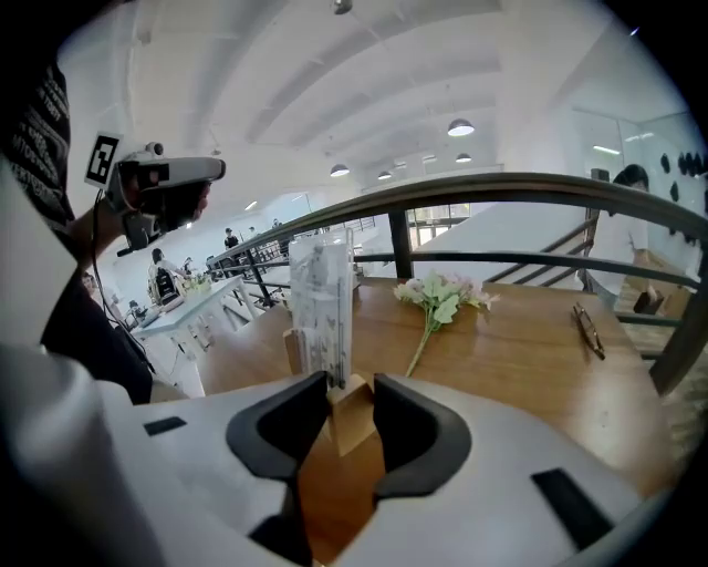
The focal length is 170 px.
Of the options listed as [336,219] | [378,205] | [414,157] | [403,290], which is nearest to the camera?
[403,290]

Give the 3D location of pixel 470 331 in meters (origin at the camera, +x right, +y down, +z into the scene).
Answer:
(0.215, 0.078, 0.269)

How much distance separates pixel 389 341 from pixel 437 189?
429mm

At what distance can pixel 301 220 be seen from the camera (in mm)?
770

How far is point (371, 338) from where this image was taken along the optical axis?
0.328 m

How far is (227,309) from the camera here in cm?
276.9

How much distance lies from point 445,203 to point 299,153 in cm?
596.0

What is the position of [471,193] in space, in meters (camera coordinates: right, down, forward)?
(0.315, -0.259, 0.359)

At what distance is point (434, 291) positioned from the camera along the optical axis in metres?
0.330

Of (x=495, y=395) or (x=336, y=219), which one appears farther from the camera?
(x=336, y=219)

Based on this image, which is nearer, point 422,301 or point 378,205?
point 422,301

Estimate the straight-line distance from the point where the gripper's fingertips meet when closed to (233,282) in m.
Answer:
1.534

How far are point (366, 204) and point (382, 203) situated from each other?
0.194ft

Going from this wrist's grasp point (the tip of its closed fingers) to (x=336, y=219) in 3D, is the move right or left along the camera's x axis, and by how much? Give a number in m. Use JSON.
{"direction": "left", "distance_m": 0.066}

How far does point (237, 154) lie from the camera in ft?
10.413

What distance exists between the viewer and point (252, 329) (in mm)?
470

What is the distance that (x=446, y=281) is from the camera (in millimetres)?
324

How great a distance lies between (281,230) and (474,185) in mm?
910

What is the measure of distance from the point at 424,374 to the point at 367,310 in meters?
0.221

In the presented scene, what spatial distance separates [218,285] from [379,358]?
5.350 feet

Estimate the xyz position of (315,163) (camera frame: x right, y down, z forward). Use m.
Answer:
(-1.304, -4.253, 4.791)

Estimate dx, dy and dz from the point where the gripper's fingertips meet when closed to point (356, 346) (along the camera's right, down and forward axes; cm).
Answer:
(1.1, 5.8, 21.1)

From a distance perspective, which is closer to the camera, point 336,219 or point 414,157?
point 336,219

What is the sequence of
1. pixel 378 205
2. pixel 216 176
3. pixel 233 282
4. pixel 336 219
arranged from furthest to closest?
pixel 233 282, pixel 336 219, pixel 378 205, pixel 216 176

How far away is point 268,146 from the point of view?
142.92 inches

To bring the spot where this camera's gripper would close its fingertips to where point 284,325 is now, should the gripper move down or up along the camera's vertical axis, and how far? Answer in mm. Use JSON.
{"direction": "down", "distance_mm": 49}

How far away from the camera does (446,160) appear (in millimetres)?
4562
